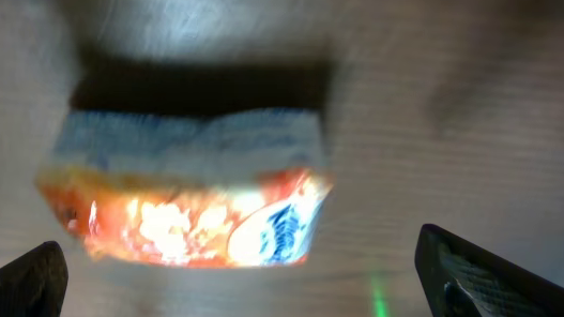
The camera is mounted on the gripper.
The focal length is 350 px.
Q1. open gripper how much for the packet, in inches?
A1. 1.6

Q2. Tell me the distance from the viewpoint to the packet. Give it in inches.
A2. 3.2

